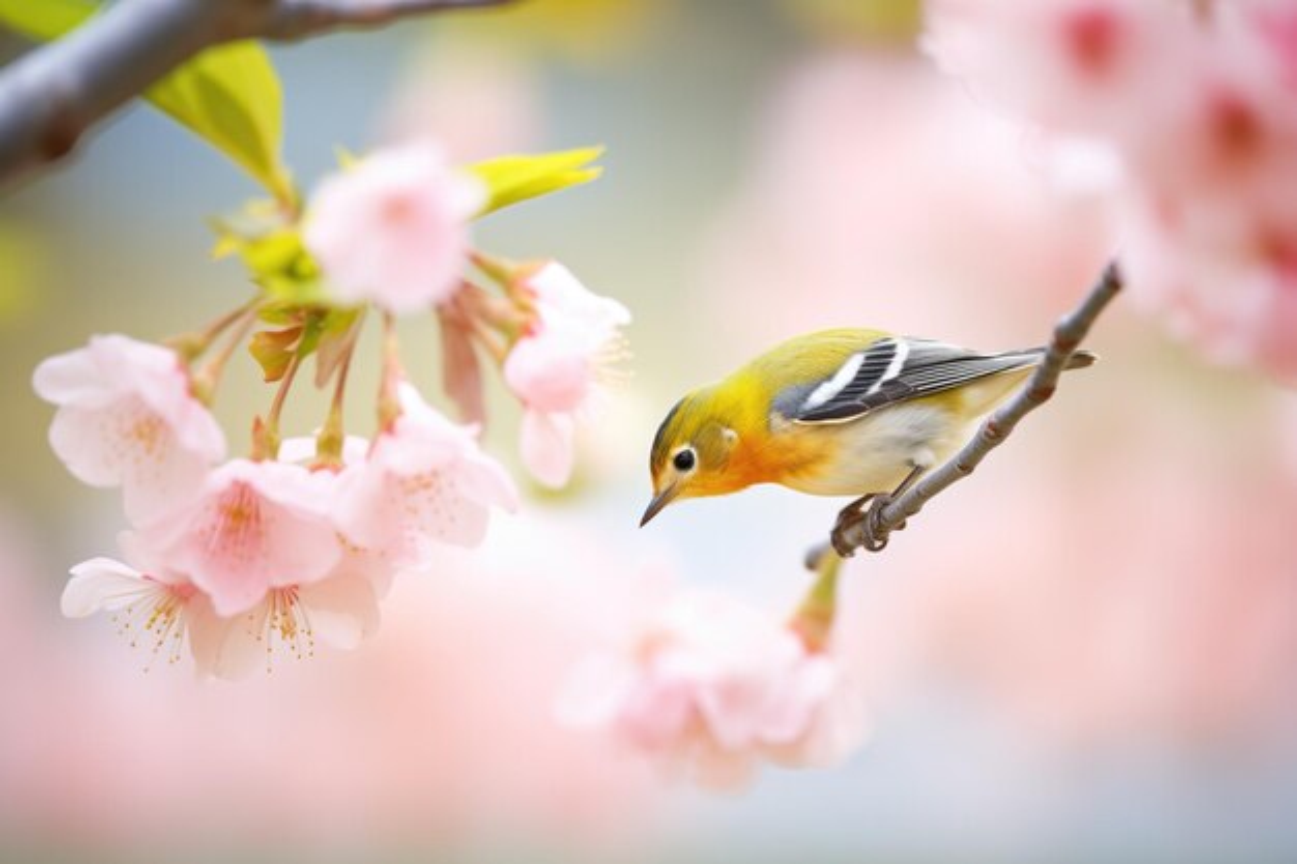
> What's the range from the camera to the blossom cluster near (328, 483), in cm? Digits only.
49.6
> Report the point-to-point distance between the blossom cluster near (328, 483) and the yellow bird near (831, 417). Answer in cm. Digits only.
18.3
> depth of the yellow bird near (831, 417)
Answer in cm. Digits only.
63.0
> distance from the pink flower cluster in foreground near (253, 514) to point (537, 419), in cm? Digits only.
6.8
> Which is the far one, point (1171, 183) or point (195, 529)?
point (195, 529)
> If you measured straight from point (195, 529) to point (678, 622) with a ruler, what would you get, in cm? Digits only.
26.2
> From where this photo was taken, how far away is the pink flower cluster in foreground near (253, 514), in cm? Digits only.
50.0
